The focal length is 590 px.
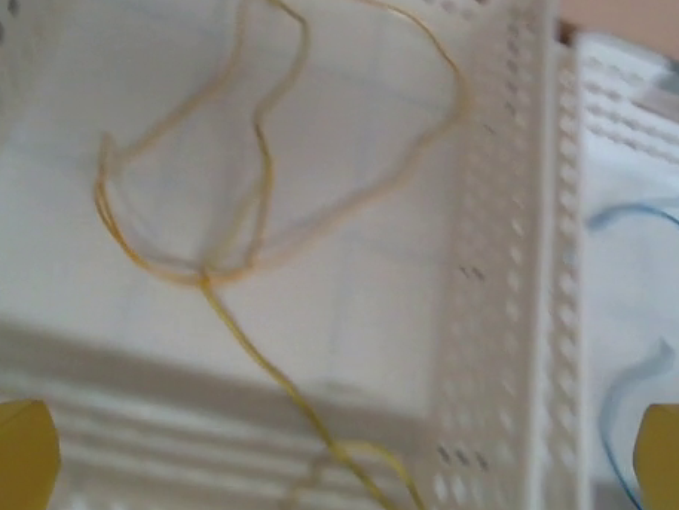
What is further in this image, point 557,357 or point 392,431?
point 392,431

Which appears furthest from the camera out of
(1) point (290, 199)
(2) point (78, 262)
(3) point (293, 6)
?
(3) point (293, 6)

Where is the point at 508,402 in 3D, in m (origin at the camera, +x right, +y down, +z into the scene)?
(0.070, 0.061, 0.248)

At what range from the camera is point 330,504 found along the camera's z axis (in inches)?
10.64

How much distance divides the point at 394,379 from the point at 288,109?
157mm

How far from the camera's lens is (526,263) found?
10.43 inches

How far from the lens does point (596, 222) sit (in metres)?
0.377

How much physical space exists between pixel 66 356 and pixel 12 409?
0.182m

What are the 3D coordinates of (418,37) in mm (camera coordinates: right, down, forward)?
(51, -139, 369)

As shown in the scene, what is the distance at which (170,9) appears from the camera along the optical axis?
320 mm

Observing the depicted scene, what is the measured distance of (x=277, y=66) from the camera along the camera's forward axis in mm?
332

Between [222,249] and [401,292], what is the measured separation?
97 millimetres

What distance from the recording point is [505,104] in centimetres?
32.0

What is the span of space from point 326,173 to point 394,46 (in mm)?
104

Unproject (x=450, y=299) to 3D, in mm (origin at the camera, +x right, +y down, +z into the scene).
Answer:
(59, 23, 316)

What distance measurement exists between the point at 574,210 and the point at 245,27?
20.7cm

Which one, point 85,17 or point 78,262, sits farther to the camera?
point 85,17

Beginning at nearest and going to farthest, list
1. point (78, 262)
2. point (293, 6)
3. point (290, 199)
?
point (78, 262) → point (290, 199) → point (293, 6)

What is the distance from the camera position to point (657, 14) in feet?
1.313

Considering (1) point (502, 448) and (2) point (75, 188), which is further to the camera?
(2) point (75, 188)

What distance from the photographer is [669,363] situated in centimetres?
36.4

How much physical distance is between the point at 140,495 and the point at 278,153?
0.175 m

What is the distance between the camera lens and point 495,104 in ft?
1.085
